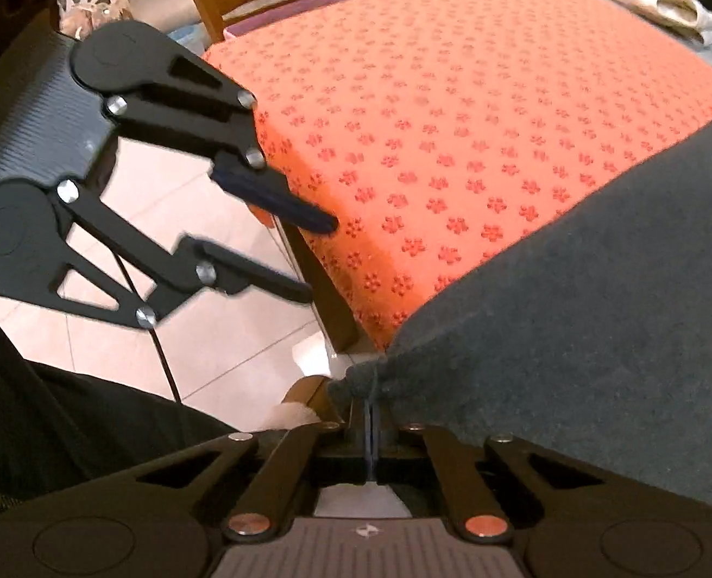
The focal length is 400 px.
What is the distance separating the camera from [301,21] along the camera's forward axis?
0.390 m

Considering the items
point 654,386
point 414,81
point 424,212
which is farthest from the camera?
point 414,81

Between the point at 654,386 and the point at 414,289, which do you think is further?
the point at 414,289

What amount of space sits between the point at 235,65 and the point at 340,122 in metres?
0.170

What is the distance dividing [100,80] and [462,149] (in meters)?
0.213

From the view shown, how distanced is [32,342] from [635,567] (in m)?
1.634

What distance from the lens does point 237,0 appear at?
69.1 cm

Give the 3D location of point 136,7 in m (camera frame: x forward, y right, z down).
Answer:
(1.519, -1.184, -1.527)

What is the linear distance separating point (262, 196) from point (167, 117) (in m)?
0.053

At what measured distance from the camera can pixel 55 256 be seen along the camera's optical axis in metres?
0.113

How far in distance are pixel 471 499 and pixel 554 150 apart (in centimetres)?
25.4

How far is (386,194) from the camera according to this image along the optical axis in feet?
0.764

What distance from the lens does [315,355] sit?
98.7cm

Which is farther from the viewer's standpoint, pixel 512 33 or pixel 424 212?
pixel 512 33

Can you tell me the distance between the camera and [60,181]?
4.49 inches

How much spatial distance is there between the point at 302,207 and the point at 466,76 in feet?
0.721

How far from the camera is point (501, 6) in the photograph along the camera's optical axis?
38.5 centimetres

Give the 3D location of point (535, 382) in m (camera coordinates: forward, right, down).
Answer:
(0.147, 0.072, 0.037)

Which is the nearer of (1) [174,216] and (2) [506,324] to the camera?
(2) [506,324]

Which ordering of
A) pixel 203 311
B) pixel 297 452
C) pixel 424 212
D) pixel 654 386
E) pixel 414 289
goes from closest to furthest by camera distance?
pixel 297 452 → pixel 654 386 → pixel 414 289 → pixel 424 212 → pixel 203 311

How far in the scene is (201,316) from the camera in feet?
3.547

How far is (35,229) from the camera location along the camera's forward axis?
0.355 feet

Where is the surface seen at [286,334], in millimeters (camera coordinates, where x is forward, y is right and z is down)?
(1024, -180, 116)
